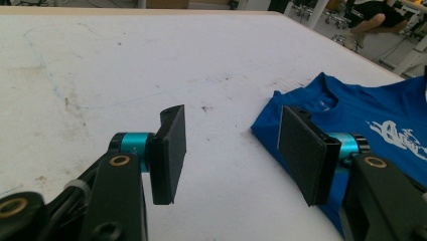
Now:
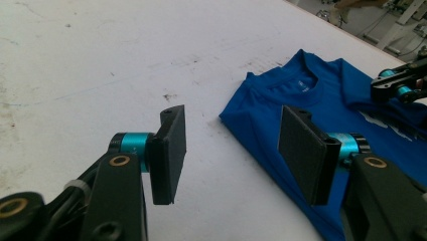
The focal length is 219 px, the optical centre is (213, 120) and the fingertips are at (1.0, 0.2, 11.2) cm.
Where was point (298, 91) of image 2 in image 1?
[320, 110]
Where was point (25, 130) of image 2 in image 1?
[93, 128]
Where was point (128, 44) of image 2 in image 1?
[169, 61]
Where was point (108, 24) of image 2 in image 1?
[151, 43]
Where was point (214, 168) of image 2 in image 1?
[247, 172]
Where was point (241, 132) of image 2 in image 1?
[271, 143]
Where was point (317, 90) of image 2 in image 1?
[338, 110]
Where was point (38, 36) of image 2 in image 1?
[97, 52]
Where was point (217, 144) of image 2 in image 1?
[248, 152]
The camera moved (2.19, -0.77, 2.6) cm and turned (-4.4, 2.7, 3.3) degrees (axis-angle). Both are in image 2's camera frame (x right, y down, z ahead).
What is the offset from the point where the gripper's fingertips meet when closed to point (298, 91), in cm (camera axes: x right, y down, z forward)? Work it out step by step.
Same point in image 1: (320, 110)
Lens distortion: small
Corrected for the turn = (320, 110) rotated by (4.4, -2.7, -3.3) degrees = (307, 88)
Disparity in x = 307 − 298 = 9 px, too small to triangulate
Depth ≈ 25.9 cm
Right of the camera = (x − centre x) × depth ÷ focal length = (298 − 213) × 25.9 ÷ 219 = 10.1 cm
Down from the camera = (y − centre y) × depth ÷ focal length = (91 − 120) × 25.9 ÷ 219 = -3.4 cm
From the fingertips = (right, down, depth) − fingertips = (10.1, -3.4, 25.9) − (1.0, 0.2, 11.2) = (9.1, -3.6, 14.7) cm
Between the fingers? no
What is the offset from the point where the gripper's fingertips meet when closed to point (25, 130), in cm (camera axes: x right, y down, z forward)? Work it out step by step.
Same point in image 1: (93, 128)
Lens distortion: small
Corrected for the turn = (93, 128) rotated by (4.4, -2.7, -3.3) degrees = (80, 119)
Disparity in x = 80 − 25 = 55 px
Pixels from centre = 80 − 213 = -133 px
Depth = (focal length × move right − pixels from centre × move ahead) ÷ disparity = (219 × 2.19 − (-133) × 2.6) ÷ 55 = (479.61 − (-345.8)) ÷ 55 = 825.41 ÷ 55 = 15.0 cm
Right of the camera = (x − centre x) × depth ÷ focal length = (25 − 213) × 15.0 ÷ 219 = -12.9 cm
Down from the camera = (y − centre y) × depth ÷ focal length = (130 − 120) × 15.0 ÷ 219 = 0.7 cm
From the fingertips = (right, down, depth) − fingertips = (-12.9, 0.7, 15.0) − (1.0, 0.2, 11.2) = (-13.9, 0.5, 3.8) cm
Between the fingers? no
